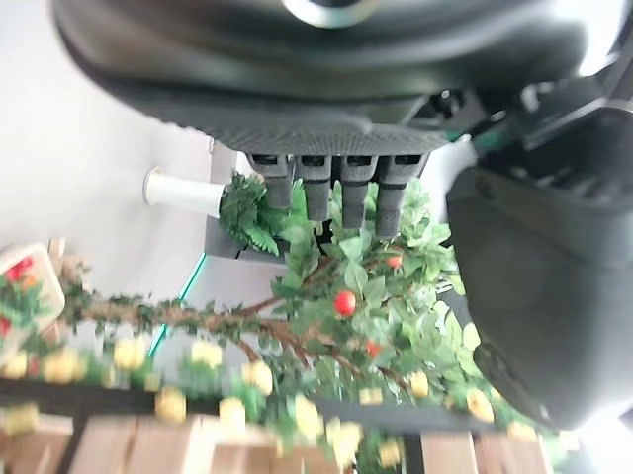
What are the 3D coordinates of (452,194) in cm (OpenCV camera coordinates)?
(4.0, -1.7, 10.1)

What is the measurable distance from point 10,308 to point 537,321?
1355 mm

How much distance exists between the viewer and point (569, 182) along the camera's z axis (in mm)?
66

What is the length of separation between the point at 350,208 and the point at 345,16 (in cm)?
12.1

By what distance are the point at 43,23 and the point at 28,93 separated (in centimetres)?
23.3

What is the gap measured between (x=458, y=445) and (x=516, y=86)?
40.9 centimetres

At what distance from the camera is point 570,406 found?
93 mm

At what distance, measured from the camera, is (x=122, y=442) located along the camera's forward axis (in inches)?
9.95

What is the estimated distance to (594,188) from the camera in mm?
63

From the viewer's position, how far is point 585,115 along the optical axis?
6.2 centimetres

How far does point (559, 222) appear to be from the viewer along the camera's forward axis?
6.9 cm

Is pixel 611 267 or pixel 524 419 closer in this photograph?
pixel 611 267

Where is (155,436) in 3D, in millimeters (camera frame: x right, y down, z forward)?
(-148, 160, 249)

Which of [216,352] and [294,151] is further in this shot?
[216,352]

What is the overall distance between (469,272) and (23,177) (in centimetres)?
139.7

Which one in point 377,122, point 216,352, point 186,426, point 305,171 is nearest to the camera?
point 377,122

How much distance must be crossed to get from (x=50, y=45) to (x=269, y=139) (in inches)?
57.70

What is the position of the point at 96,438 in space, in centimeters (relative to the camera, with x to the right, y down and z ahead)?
(-21.0, 17.2, 26.2)

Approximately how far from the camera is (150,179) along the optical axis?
6.260 ft

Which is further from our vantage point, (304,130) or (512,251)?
(512,251)

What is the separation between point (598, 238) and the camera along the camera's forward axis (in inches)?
2.53

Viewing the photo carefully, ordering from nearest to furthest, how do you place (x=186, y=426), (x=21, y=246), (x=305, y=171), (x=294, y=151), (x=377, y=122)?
(x=377, y=122) → (x=294, y=151) → (x=305, y=171) → (x=186, y=426) → (x=21, y=246)

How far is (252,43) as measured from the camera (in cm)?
4.5
